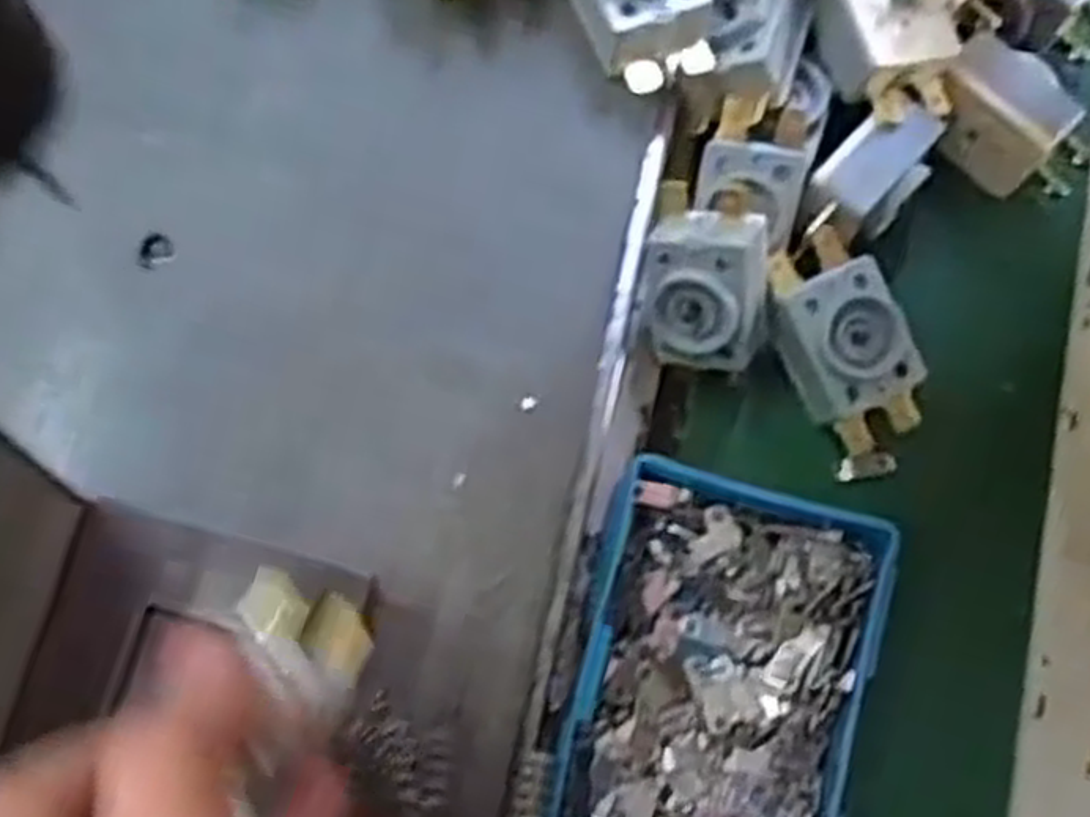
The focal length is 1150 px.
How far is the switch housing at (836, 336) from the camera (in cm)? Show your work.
Opposite edges: (778, 252), (889, 474)
True size ≈ 6.7 cm
Size in the image = √((889 - 778)² + (474 - 252)²) = 248 px
Distance = focal length · true size / size in the image = 1150 · 6.7 / 248 = 31.1 cm
